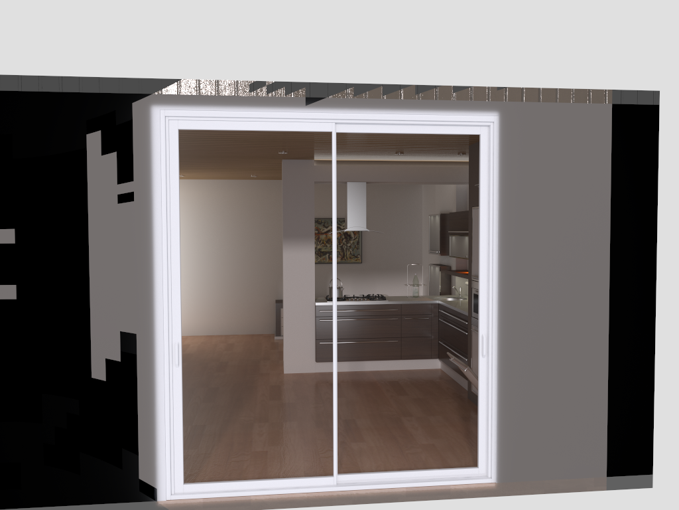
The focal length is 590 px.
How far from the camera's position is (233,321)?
10.3 meters

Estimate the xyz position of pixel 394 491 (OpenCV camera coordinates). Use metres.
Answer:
(0.39, 1.66, 4.12)

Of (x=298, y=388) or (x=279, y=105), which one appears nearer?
(x=279, y=105)

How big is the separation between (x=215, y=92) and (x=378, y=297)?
4.25 metres

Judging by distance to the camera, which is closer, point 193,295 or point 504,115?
point 504,115

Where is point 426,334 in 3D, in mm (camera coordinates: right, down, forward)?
(1115, 1021, 7578)

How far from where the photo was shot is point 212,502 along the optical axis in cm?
398

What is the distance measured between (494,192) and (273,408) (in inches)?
128

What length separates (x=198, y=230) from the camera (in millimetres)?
10157

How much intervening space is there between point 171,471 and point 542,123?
11.5ft

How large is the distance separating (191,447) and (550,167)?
11.8 feet

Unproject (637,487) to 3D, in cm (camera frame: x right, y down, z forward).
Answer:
(220, 171, 433)

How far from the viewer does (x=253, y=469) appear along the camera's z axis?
4457 mm

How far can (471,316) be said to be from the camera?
621 centimetres

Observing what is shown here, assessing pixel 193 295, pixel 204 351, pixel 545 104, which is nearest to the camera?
pixel 545 104

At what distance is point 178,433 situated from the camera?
3.97 meters

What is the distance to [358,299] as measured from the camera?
24.7ft

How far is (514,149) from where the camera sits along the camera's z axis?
413cm

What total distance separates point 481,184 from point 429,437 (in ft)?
7.58

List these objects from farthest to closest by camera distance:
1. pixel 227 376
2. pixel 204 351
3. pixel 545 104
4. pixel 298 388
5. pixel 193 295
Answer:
pixel 193 295 → pixel 204 351 → pixel 227 376 → pixel 298 388 → pixel 545 104

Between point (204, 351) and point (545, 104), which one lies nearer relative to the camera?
point (545, 104)

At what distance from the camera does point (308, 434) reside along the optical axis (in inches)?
206

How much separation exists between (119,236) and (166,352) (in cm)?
83
